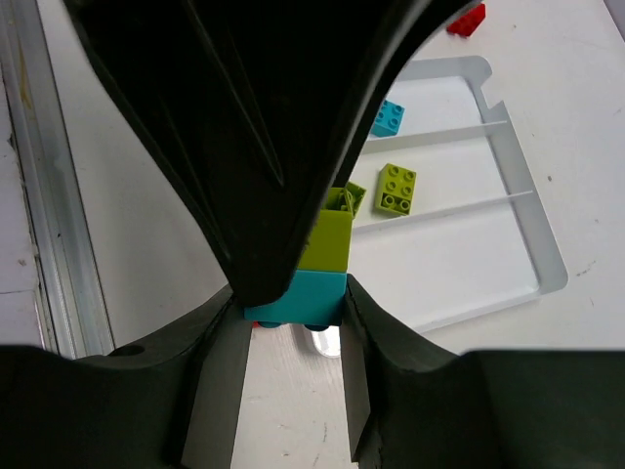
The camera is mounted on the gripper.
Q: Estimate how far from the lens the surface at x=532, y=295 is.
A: 39.5 centimetres.
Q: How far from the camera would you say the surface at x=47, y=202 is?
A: 32.2 centimetres.
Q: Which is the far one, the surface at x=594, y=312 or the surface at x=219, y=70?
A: The surface at x=594, y=312.
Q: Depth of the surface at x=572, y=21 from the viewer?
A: 50.9 centimetres.
